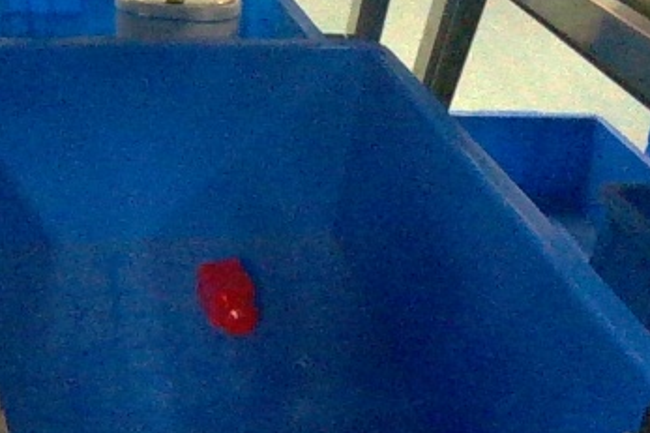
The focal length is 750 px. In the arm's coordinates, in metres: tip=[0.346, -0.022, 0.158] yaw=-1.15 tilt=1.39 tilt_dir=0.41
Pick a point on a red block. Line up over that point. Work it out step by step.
Red block: at (229, 298)
Going straight down, the gripper lands: below the image
Offset right in the image ≈ -0.006 m
Offset up in the image ≈ 0.322 m
Image right, in the arm's axes = (cos(yaw), sin(yaw)) = (cos(-1.15), sin(-1.15)) = (0.408, -0.913)
Image up, in the arm's axes = (-sin(yaw), cos(yaw)) = (0.913, 0.408)
Move = offset right × image right + offset up × image up = -0.006 × (0.408, -0.913) + 0.322 × (0.913, 0.408) = (0.292, 0.137) m
Target = tip + move = (0.346, -0.022) + (0.292, 0.137) = (0.638, 0.115) m
Length of the move = √(0.292² + 0.137²) = 0.323 m
Lined up to begin with (within 0.02 m)? 0.323 ≥ 0.02, so no
